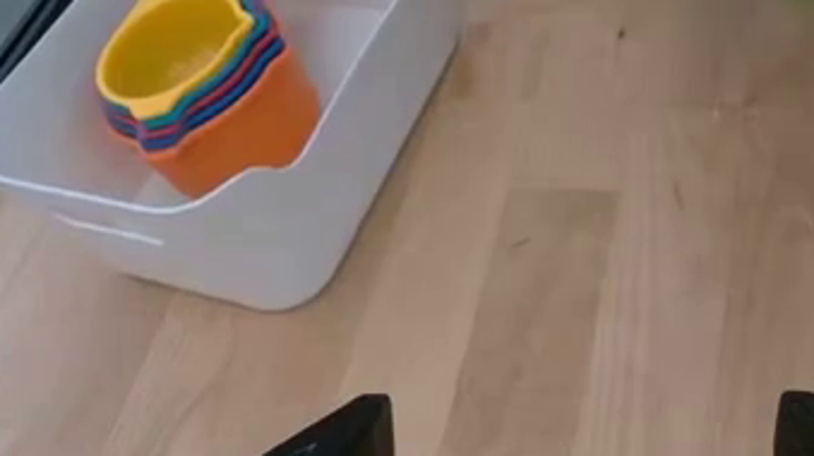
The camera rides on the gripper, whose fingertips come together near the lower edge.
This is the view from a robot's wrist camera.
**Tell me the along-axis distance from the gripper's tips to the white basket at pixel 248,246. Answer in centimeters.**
17.9

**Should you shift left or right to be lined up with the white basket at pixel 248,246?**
left

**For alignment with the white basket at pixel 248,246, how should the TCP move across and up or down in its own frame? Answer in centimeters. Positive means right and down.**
[-11.0, 2.2]

